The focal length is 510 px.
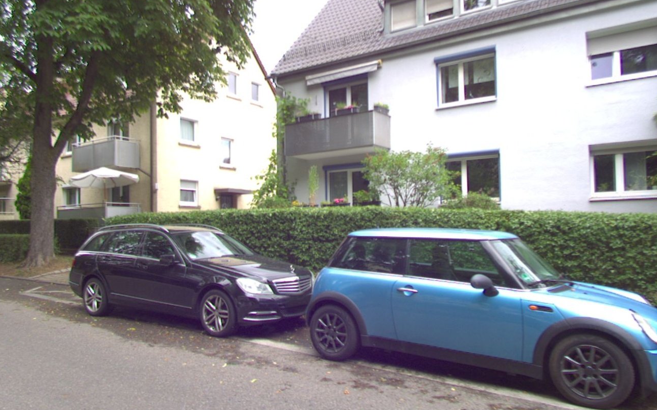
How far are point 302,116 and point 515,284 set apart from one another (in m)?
13.0

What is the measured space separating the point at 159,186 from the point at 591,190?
17190 mm

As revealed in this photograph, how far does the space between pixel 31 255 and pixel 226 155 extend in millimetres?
14891

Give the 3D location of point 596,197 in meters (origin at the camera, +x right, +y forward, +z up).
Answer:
(6.88, 13.38, 0.18)

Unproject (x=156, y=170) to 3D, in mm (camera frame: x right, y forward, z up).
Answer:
(-7764, 22775, 1532)

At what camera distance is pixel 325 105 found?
17.8 m

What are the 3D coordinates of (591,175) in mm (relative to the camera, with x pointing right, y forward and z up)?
(6687, 13258, 721)

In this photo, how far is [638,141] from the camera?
1292 centimetres

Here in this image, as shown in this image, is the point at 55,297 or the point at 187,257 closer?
the point at 187,257

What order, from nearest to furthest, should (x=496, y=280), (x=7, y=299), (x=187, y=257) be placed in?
(x=496, y=280) < (x=187, y=257) < (x=7, y=299)

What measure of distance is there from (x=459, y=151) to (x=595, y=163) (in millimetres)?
3475

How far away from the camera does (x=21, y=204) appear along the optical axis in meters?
27.0

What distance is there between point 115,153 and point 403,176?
14777mm

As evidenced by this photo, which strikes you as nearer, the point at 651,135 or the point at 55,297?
the point at 55,297

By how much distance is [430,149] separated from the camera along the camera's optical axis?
14.4 meters

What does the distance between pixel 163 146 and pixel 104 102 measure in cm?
734

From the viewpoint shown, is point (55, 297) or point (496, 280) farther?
point (55, 297)

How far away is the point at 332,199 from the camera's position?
1798 cm

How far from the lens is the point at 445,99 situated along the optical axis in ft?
52.4

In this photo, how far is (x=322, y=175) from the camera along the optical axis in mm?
17685

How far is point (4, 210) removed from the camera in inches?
1227

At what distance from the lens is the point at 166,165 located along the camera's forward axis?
911 inches

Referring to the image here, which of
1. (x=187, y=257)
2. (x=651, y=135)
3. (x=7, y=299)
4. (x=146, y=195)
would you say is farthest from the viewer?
(x=146, y=195)
